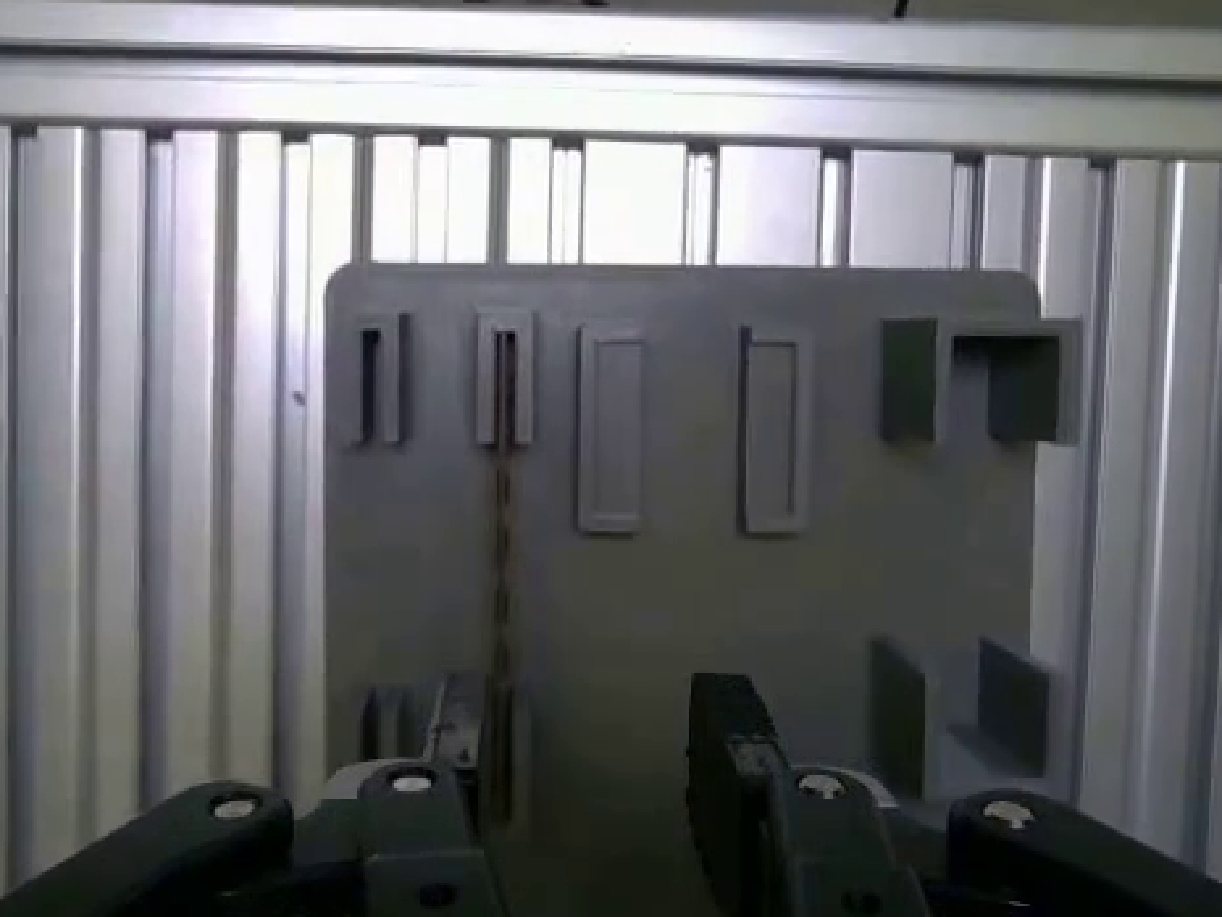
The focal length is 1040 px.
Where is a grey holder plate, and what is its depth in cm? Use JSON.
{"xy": [776, 463], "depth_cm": 29.3}
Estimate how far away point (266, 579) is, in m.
0.307
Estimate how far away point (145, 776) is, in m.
0.309
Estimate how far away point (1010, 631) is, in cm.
30.3
